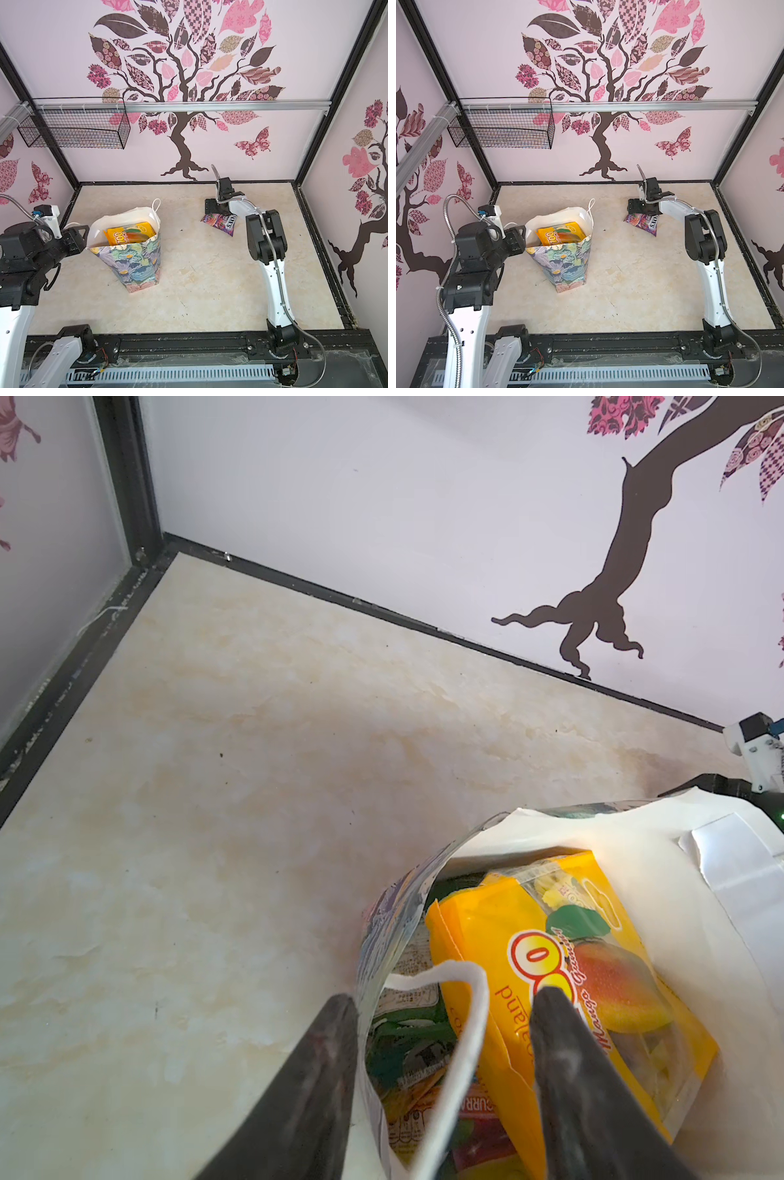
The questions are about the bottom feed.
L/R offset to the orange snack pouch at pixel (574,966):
right by 6.7 centimeters
